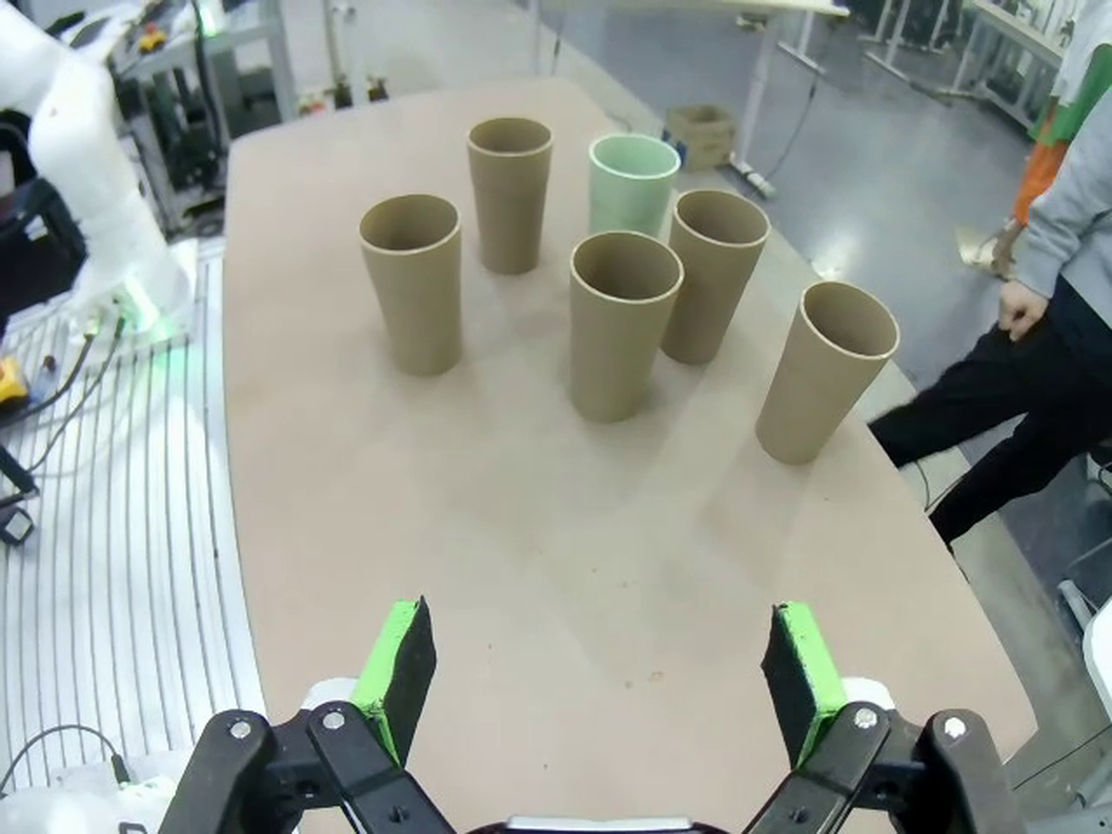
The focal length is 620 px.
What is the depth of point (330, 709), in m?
0.097
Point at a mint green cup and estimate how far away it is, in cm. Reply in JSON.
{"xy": [628, 200], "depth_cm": 55.9}
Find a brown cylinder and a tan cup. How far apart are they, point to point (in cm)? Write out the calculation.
Brown cylinder: pixel (727, 226), depth ≈ 54.6 cm
Tan cup: pixel (410, 233), depth ≈ 53.7 cm
Gap across the image ≈ 29.2 cm
Depth gap = 54.6 − 53.7 = 0.9 cm
Distance = √(gap across the image² + depth gap²) = √(29.2² + 0.9²) = 29.2 cm
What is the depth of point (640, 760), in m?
0.409
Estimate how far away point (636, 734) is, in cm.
42.1
